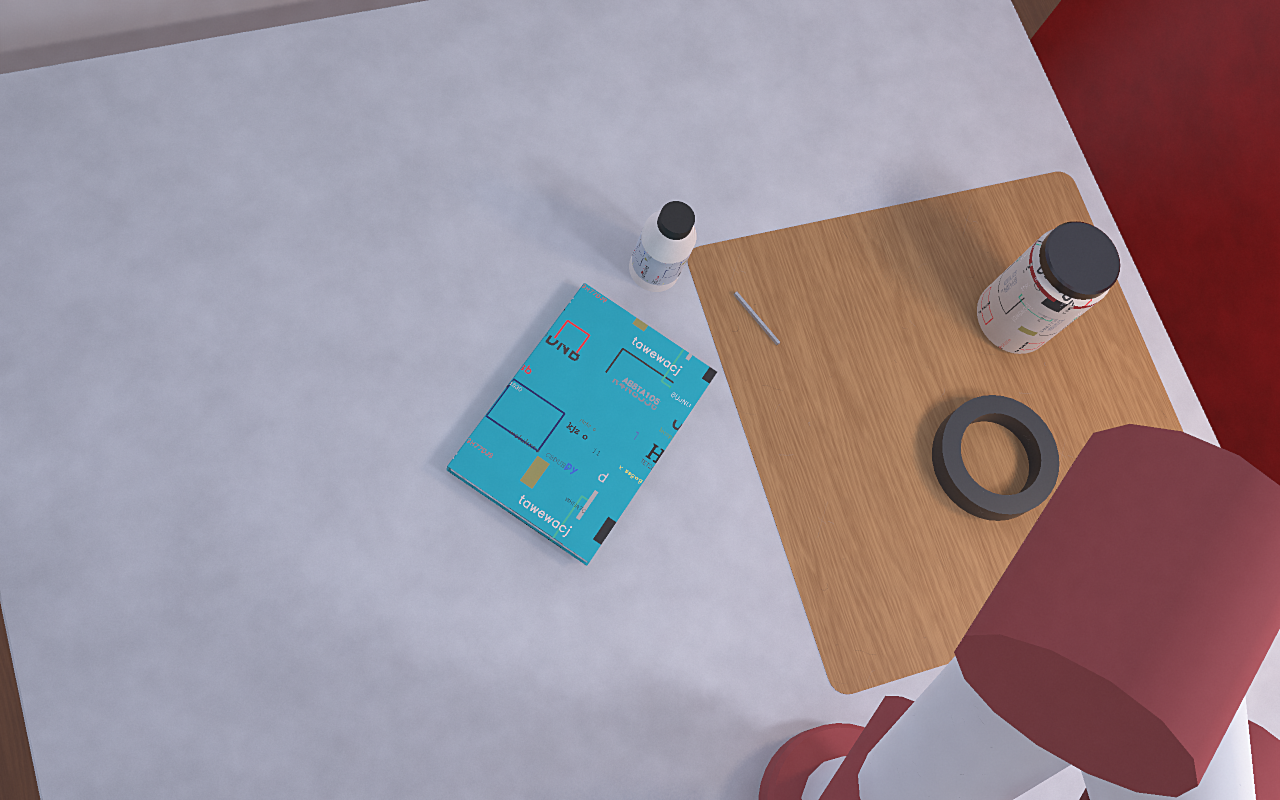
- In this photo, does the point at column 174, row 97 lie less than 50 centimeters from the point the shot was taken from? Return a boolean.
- False
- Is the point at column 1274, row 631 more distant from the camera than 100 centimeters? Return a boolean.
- False
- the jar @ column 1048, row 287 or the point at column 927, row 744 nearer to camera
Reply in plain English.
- Looking at the jar @ column 1048, row 287 and the point at column 927, row 744, what sits nearer the lens is the point at column 927, row 744.
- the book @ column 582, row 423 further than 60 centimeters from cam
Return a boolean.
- True
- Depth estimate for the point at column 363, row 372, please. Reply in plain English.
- The distance between the camera and the point at column 363, row 372 comes out to 111.2 centimeters.
